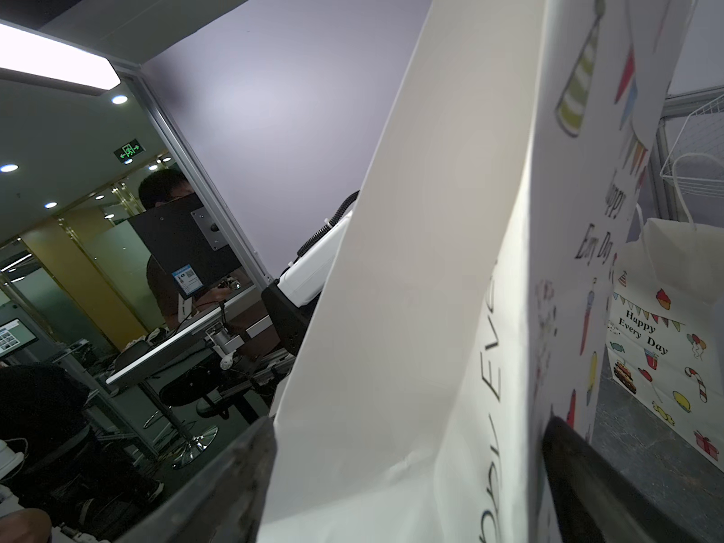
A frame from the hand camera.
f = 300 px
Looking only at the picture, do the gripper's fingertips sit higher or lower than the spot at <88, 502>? higher
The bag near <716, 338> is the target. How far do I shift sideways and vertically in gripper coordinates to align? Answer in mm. right by 345, down by 134
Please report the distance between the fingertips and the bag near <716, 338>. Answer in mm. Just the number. 426
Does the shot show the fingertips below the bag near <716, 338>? yes
